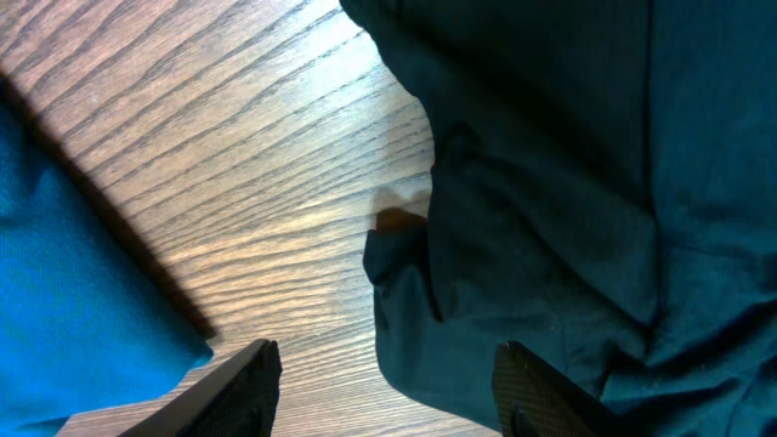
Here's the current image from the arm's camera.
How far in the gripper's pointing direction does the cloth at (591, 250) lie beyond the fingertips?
Approx. 5.6 cm.
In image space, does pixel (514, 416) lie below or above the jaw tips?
Below.
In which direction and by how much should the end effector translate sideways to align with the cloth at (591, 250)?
7.7 cm right.
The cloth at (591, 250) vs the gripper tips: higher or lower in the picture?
Higher.
